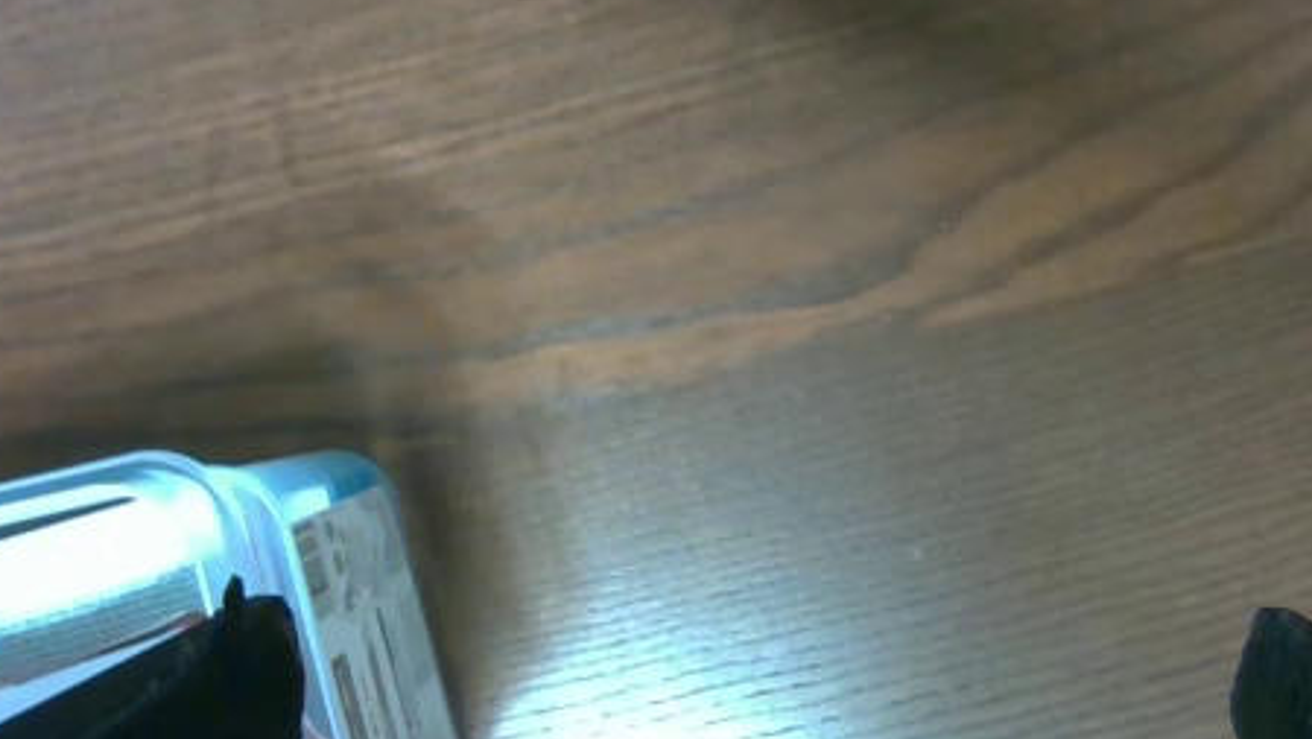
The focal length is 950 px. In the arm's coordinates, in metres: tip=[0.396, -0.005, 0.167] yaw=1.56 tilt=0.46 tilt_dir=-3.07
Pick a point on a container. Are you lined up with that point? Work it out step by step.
Container: pixel (18, 573)
Going straight down, the gripper lands at: (795, 477)
Error right in the picture ≈ -0.179 m
Error up in the picture ≈ -0.018 m
Picture right, in the arm's axes = (cos(yaw), sin(yaw)) = (cos(1.56), sin(1.56)) = (0.011, 1.000)
Picture up, in the arm's axes = (-sin(yaw), cos(yaw)) = (-1.000, 0.011)
Move = error right × picture right + error up × picture up = -0.179 × (0.011, 1.000) + (-0.018) × (-1.000, 0.011) = (0.016, -0.179) m
New position = tip + move = (0.396, -0.005) + (0.016, -0.179) = (0.412, -0.184) m
Length of the move = √(0.016² + (-0.179)²) = 0.180 m
Lined up (within 0.02 m)? 0.180 ≥ 0.02, so no
